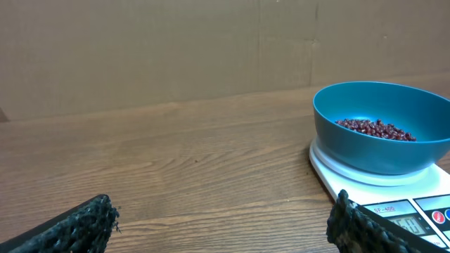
For alignment with the small white square kitchen scale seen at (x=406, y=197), the direction of travel is right.
Relative to the end effector, the display falls on the right.
Aligning the TCP with the large round bright blue bowl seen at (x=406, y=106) requires a shift to the right.
The remaining forward travel before the fingers are even with the small white square kitchen scale is 13.0 cm.
The approach-axis offset between the TCP and the large round bright blue bowl is 24.0 cm.
